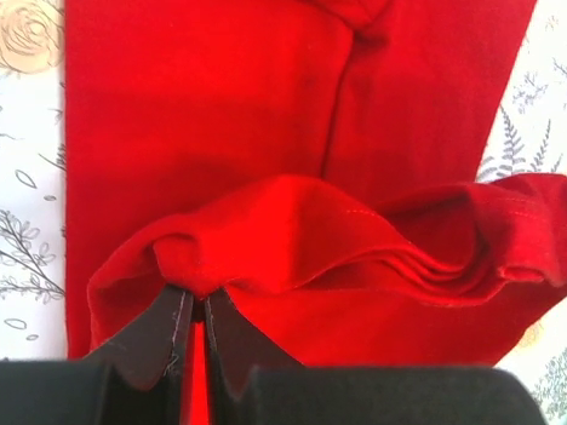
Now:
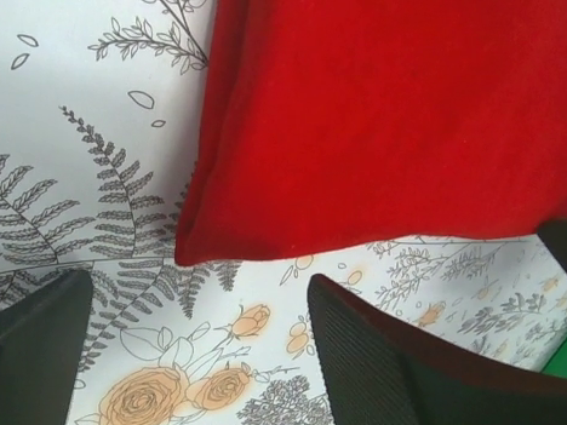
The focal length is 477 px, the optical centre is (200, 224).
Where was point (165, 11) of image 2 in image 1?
[24, 268]
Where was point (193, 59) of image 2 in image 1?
[52, 293]
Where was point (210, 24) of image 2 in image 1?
[61, 269]
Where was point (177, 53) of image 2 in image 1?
[38, 291]
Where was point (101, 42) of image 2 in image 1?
out of view
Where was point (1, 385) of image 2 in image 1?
on the gripper
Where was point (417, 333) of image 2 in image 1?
on the gripper
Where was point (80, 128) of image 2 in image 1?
out of view
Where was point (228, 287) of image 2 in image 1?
out of view
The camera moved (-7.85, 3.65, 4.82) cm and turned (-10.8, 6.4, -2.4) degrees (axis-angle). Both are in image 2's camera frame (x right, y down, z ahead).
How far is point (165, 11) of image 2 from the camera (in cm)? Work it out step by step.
Match in image 1: (24, 268)
Lens distortion: small
Corrected for the turn = (24, 268) rotated by (10.8, -6.4, 2.4) degrees = (-40, 169)
Parallax in x = -40 - 165 = -205 px
Pixels from centre = -40 - 200 = -240 px
Depth = (focal length * move right - pixels from centre * move ahead) / parallax = (477 * (-7.85) - (-240) * 4.82) / (-205) = (-3744.45 - (-1156.8)) / (-205) = -2587.65 / (-205) = 12.6 cm
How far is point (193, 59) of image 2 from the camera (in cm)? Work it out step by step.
Match in image 1: (52, 293)
Lens distortion: small
Corrected for the turn = (52, 293) rotated by (10.8, -6.4, 2.4) degrees = (-8, 196)
Parallax in x = -8 - 193 = -201 px
Pixels from centre = -8 - 200 = -208 px
Depth = (focal length * move right - pixels from centre * move ahead) / parallax = (477 * (-7.85) - (-208) * 4.82) / (-201) = (-3744.45 - (-1002.56)) / (-201) = -2741.89 / (-201) = 13.6 cm
